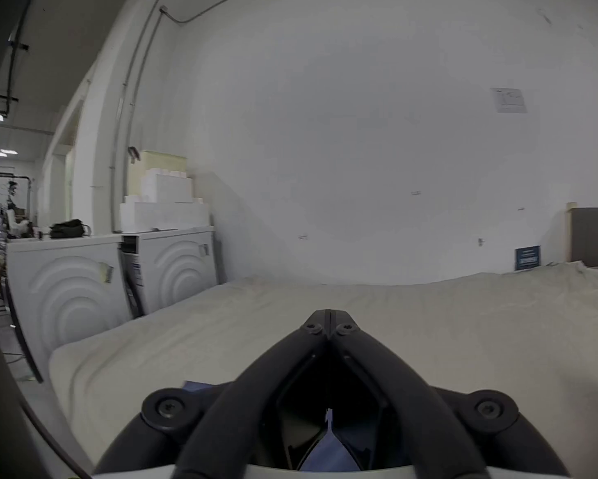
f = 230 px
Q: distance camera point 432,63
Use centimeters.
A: Estimated at 90.1 centimeters.
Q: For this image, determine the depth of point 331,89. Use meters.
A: Estimated at 1.161 meters.
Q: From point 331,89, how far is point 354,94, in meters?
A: Around 0.146 meters, point to point.
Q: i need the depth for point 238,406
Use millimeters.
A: Roughly 53 millimeters.
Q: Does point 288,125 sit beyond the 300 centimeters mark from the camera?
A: nope
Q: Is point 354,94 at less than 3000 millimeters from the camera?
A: yep
